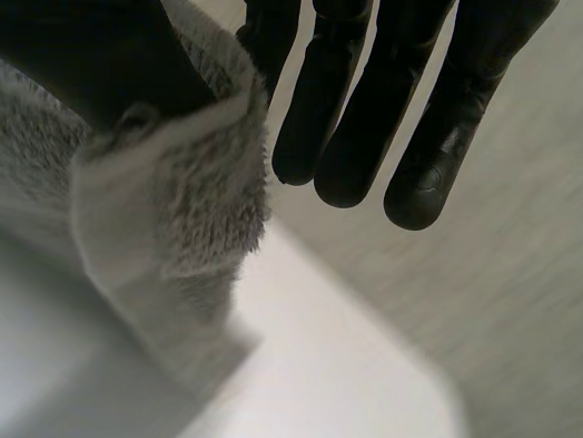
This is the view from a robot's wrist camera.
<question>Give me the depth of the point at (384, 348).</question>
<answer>66.7 centimeters</answer>
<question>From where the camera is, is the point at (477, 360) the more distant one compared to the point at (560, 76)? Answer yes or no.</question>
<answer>yes</answer>
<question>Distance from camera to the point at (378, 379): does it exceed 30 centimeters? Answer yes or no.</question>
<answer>yes</answer>
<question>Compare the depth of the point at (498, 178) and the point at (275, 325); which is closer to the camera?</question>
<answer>the point at (275, 325)</answer>
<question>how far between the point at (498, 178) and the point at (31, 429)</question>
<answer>62.9 centimeters</answer>
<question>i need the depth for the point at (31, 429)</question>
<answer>28.2 centimeters</answer>
